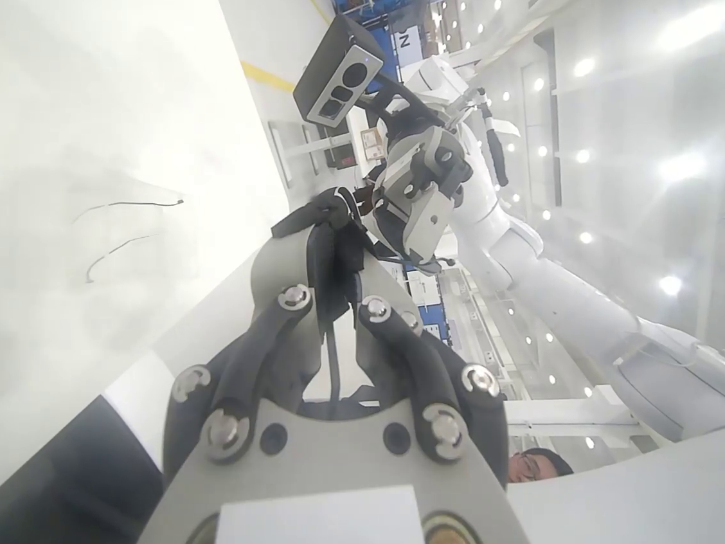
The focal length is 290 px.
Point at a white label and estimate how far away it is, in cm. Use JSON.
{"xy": [368, 532], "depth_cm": 4.6}
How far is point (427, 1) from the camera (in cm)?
495.5
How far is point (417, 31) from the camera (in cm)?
533.7
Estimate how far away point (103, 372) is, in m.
0.24
